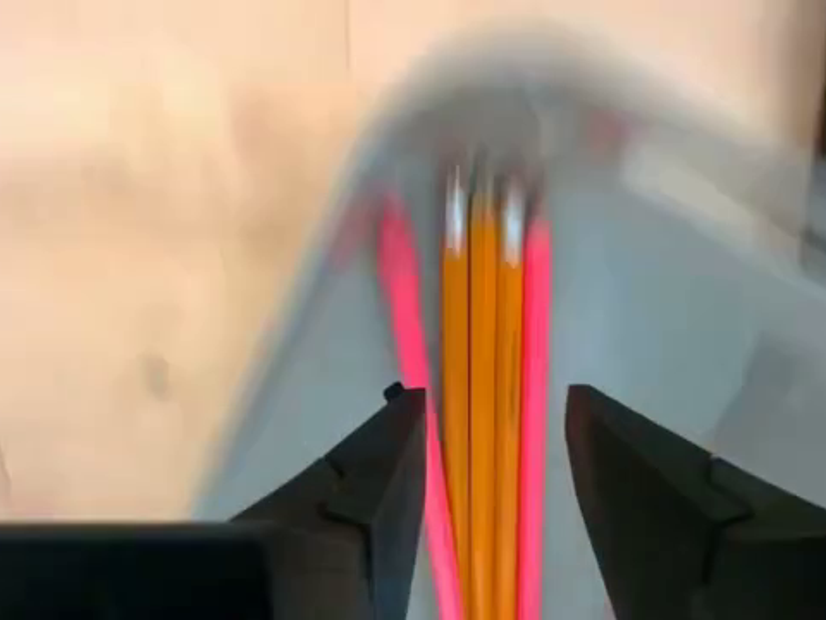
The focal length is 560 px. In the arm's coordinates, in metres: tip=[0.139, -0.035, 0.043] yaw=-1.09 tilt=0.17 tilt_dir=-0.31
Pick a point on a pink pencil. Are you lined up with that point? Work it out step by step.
Pink pencil: pixel (398, 266)
Where the gripper would land: (456, 334)
Gap right in the image ≈ -0.016 m
Gap up in the image ≈ 0.020 m
Image right, in the arm's axes = (cos(yaw), sin(yaw)) = (cos(-1.09), sin(-1.09)) = (0.462, -0.887)
Image up, in the arm's axes = (-sin(yaw), cos(yaw)) = (0.887, 0.462)
Move = gap right × image right + gap up × image up = -0.016 × (0.462, -0.887) + 0.020 × (0.887, 0.462) = (0.010, 0.023) m
New position = tip + move = (0.139, -0.035) + (0.010, 0.023) = (0.149, -0.012) m
Length of the move = √(0.010² + 0.023²) = 0.025 m
Lined up (within 0.02 m)? 0.025 ≥ 0.02, so no
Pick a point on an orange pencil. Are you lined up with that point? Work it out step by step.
Orange pencil: pixel (482, 209)
Where the gripper would land: (456, 334)
Gap right in the image ≈ 0.008 m
Gap up in the image ≈ 0.035 m
Image right, in the arm's axes = (cos(yaw), sin(yaw)) = (cos(-1.09), sin(-1.09)) = (0.462, -0.887)
Image up, in the arm's axes = (-sin(yaw), cos(yaw)) = (0.887, 0.462)
Move = gap right × image right + gap up × image up = 0.008 × (0.462, -0.887) + 0.035 × (0.887, 0.462) = (0.035, 0.009) m
New position = tip + move = (0.139, -0.035) + (0.035, 0.009) = (0.174, -0.026) m
Length of the move = √(0.035² + 0.009²) = 0.036 m
Lined up (within 0.02 m)? 0.036 ≥ 0.02, so no
